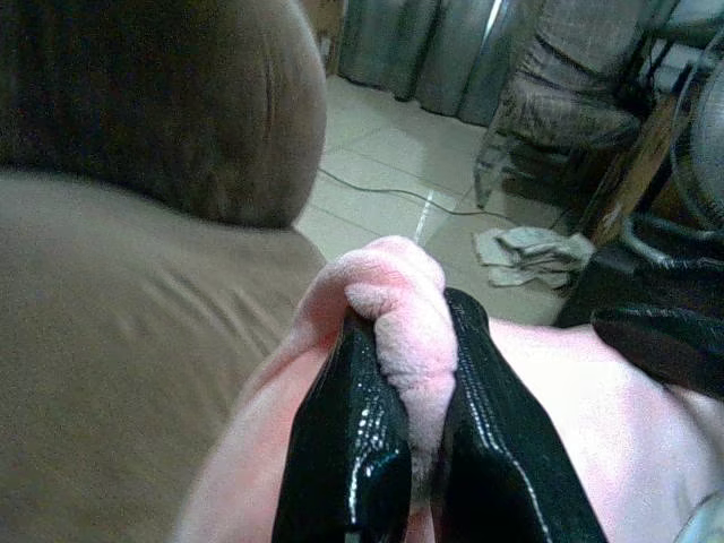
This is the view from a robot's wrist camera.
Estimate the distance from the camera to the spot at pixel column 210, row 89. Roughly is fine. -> The depth is 18 in.
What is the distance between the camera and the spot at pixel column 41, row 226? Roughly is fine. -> 17 in.
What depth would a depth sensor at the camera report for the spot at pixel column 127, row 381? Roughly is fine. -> 12 in from the camera.
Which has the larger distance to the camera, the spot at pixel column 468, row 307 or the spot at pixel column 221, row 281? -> I think the spot at pixel column 221, row 281.
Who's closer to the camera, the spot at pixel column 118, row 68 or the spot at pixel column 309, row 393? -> The spot at pixel column 309, row 393 is the nearer one.
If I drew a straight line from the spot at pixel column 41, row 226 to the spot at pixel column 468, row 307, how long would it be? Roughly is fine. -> Around 18 in, point to point.
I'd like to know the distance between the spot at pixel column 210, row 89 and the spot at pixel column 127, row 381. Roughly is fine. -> About 12 in, straight-line.
